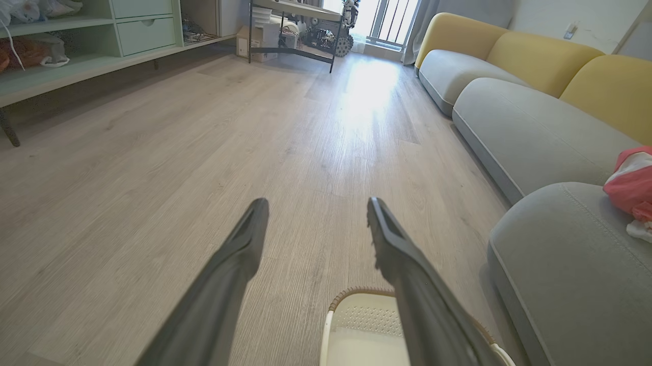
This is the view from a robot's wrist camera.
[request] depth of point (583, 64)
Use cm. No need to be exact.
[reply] 149cm.
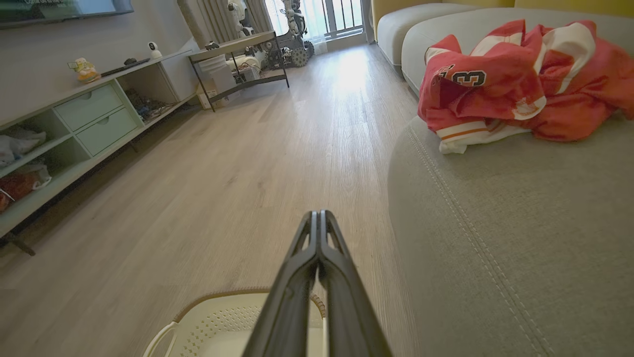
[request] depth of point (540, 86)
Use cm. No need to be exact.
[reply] 23cm.
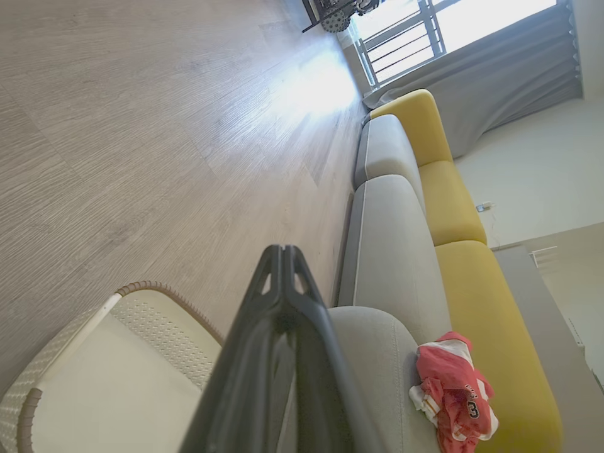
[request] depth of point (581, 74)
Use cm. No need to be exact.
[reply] 325cm.
